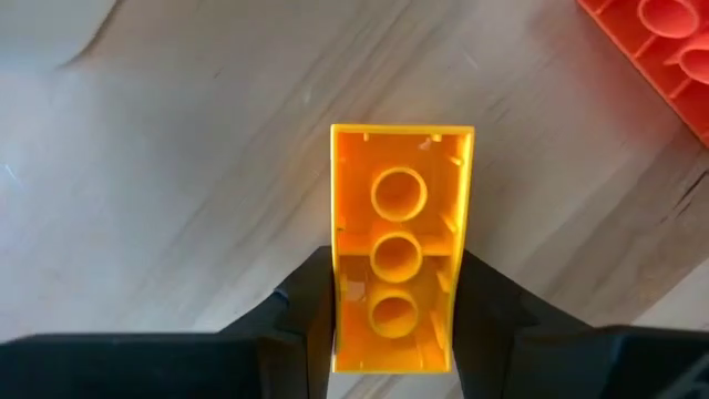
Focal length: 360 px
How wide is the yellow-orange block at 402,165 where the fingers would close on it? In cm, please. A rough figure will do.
3 centimeters.
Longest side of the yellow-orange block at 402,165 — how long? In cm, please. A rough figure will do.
6 centimeters.
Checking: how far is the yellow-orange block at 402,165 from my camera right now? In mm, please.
84 millimeters.
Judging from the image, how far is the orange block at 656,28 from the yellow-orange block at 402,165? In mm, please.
72 millimeters.
